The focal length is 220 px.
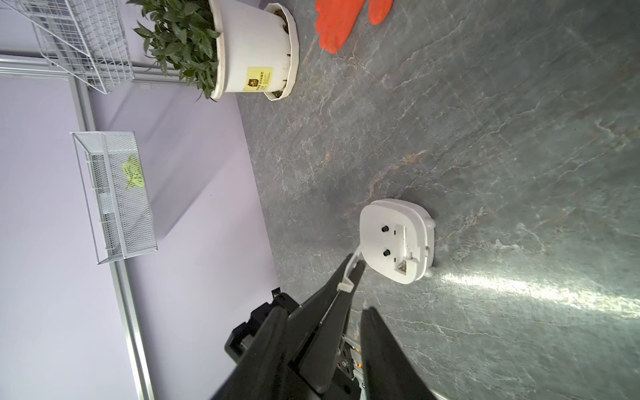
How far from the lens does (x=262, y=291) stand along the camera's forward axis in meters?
0.752

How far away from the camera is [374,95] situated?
305 millimetres

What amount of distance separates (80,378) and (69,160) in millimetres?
474

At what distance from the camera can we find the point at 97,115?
587 millimetres

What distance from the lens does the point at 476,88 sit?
0.212 metres

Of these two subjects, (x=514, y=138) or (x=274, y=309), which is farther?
(x=514, y=138)

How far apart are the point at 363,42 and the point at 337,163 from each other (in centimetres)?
16.7

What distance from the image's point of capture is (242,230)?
2.445 ft

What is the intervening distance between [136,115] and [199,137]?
162 mm

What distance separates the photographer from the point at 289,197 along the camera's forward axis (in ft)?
1.826

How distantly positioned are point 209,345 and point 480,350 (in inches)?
27.24

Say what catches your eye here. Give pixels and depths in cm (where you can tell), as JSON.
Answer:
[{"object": "thin battery cover", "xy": [345, 287]}, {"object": "alarm", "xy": [396, 239], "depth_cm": 26.9}]

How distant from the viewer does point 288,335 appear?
139mm

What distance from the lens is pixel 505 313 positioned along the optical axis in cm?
22.5

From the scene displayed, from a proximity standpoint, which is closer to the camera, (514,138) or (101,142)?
(514,138)

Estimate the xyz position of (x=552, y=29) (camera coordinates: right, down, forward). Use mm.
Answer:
(172, -115, 167)

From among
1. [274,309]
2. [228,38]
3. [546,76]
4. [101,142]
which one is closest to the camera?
[274,309]

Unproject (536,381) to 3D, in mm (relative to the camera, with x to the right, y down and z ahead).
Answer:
(205, 167, 214)
